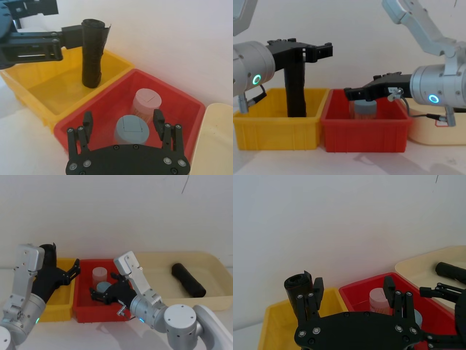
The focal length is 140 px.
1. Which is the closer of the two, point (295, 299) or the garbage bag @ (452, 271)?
point (295, 299)
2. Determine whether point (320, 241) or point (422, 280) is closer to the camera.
point (320, 241)
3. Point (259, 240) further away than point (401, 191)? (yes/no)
no
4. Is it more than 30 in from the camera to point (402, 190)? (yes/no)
no
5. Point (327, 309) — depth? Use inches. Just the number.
15.9
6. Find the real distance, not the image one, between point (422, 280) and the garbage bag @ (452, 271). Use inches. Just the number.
3.9
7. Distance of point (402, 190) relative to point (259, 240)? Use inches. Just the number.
14.5
